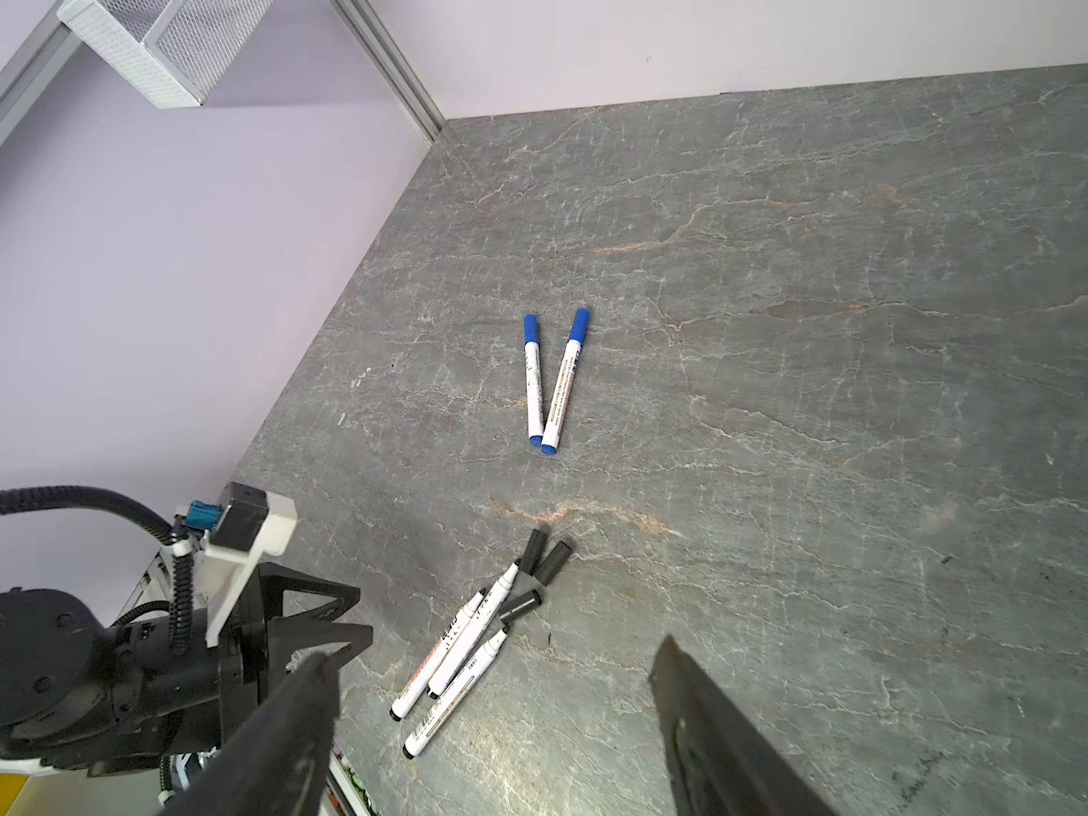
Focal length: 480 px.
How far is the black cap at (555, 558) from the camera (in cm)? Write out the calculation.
True size ≈ 3.9 cm
Opposite edges: (539, 581), (570, 540)
Apparent size = √((570 - 539)² + (581 - 540)²) = 51 px
Distance = focal length × true size / apparent size = 480 × 3.9 / 51 = 36.7 cm
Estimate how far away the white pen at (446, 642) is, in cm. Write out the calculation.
True size ≈ 12.2 cm
Opposite edges: (393, 717), (483, 591)
Apparent size = √((483 - 393)² + (717 - 591)²) = 155 px
Distance = focal length × true size / apparent size = 480 × 12.2 / 155 = 37.8 cm
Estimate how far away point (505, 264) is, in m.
0.563
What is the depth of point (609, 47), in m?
0.524
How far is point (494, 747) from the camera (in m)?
0.356
